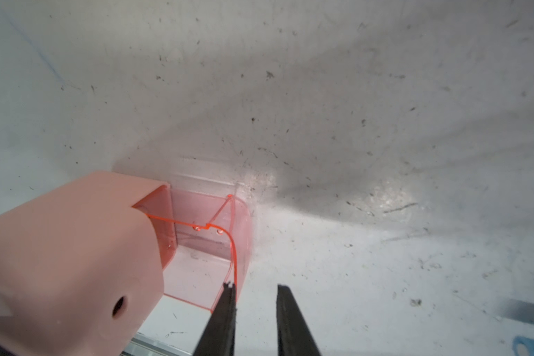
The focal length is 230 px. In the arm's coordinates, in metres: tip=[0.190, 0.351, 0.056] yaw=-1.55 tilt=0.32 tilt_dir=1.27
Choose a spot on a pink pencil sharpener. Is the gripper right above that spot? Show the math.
Pink pencil sharpener: pixel (54, 265)
Going straight down, the gripper lands at: (281, 235)
Error right in the picture ≈ -0.070 m
Error up in the picture ≈ 0.020 m, ignoring height (the point only appears below the landing spot because of the viewpoint)
Picture right, in the arm's axes = (cos(yaw), sin(yaw)) = (cos(-1.55), sin(-1.55)) = (0.021, -1.000)
Picture up, in the arm's axes = (-sin(yaw), cos(yaw)) = (1.000, 0.021)
Move = error right × picture right + error up × picture up = -0.070 × (0.021, -1.000) + 0.020 × (1.000, 0.021) = (0.019, 0.070) m
New position = tip + move = (0.190, 0.351) + (0.019, 0.070) = (0.209, 0.421) m
Distance to move = √(0.019² + 0.070²) = 0.073 m
Lined up (within 0.02 m)? 0.073 ≥ 0.02, so no
